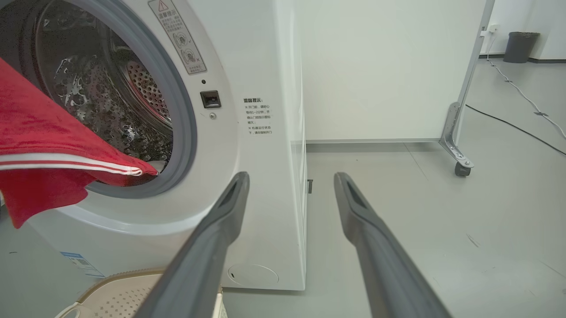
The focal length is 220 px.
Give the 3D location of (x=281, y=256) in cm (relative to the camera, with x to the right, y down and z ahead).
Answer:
(0.0, 15.9, 41.3)

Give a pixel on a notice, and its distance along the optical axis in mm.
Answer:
(259, 116), 254 mm

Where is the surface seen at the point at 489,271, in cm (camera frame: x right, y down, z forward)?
(50.9, 24.1, 49.9)

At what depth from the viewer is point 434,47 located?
27.13 inches

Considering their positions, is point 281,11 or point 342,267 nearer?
point 281,11

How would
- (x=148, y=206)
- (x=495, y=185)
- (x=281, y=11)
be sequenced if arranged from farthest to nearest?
(x=495, y=185) > (x=148, y=206) > (x=281, y=11)

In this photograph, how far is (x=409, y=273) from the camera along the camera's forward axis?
0.061 m

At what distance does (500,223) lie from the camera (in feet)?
1.995

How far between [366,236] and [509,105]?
1.891 metres

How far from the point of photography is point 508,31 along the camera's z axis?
7.575 ft

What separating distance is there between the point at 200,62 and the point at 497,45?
3763 mm

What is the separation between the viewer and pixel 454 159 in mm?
809

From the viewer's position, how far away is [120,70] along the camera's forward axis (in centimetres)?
61.7

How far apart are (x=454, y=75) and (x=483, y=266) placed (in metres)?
0.627

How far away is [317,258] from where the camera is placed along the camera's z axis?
22.88 inches

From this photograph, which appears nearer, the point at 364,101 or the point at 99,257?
the point at 99,257

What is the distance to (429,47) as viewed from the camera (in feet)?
2.265

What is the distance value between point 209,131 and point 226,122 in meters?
0.030

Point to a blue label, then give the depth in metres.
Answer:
(82, 262), 0.504 metres
